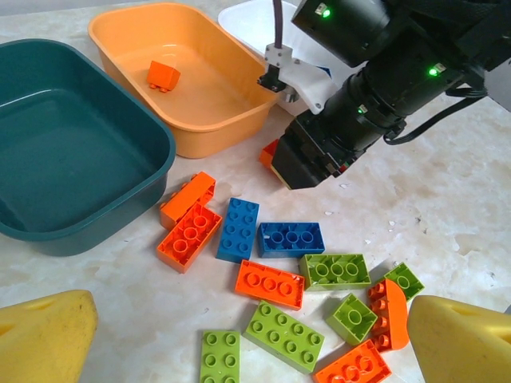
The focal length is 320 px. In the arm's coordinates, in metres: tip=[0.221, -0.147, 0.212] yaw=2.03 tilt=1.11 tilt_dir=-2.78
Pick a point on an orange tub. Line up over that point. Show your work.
Orange tub: pixel (207, 96)
Going straight down, the gripper lands at: (202, 382)
Offset right in the picture ≈ -0.027 m
Offset up in the picture ≈ 0.348 m
Picture right, in the arm's axes = (cos(yaw), sin(yaw)) = (cos(2.03), sin(2.03)) = (-0.443, 0.896)
Picture up, in the arm's axes = (-sin(yaw), cos(yaw)) = (-0.896, -0.443)
Move = offset right × picture right + offset up × picture up = -0.027 × (-0.443, 0.896) + 0.348 × (-0.896, -0.443) = (-0.300, -0.178) m
New position = tip + move = (0.221, -0.147) + (-0.300, -0.178) = (-0.079, -0.325) m
Length of the move = √((-0.300)² + (-0.178)²) = 0.349 m
Already lined up (within 0.02 m)? 0.349 ≥ 0.02, so no
